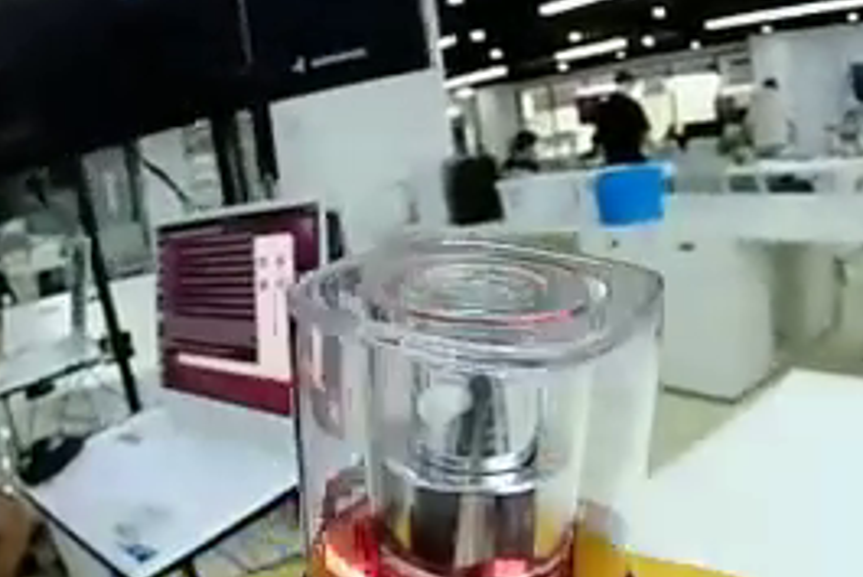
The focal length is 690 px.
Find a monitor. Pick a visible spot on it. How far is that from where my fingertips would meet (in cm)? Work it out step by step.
Where the fingertips would meet: pixel (518, 551), depth ≈ 12.8 cm
Monitor: pixel (229, 265), depth ≈ 73.5 cm
Forward = object depth - fingertip depth = 73.5 - 12.8 = 60.7 cm
Right of the fingertips ≈ -26.7 cm
Down from the fingertips ≈ -6.0 cm
Distance = √(forward² + right² + down²) = √(60.7² + (-26.7)² + (-6.0)²) = 66.6 cm
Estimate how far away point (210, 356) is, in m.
0.767
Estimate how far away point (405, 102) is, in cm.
490.7
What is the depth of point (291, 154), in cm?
519.6
